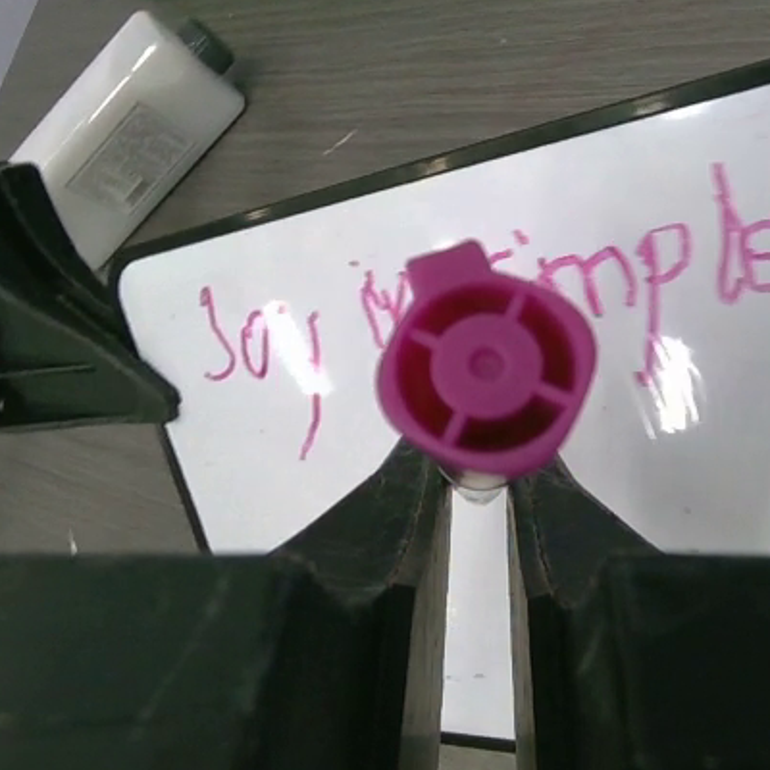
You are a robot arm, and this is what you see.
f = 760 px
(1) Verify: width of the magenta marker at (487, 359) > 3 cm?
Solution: no
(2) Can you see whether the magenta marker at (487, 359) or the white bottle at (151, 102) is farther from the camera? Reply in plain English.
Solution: Given the magenta marker at (487, 359) and the white bottle at (151, 102), the farther one from the lens is the white bottle.
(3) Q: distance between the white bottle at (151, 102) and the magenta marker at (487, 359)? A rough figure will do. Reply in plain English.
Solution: The 3D distance between the white bottle at (151, 102) and the magenta marker at (487, 359) comes to 19 in.
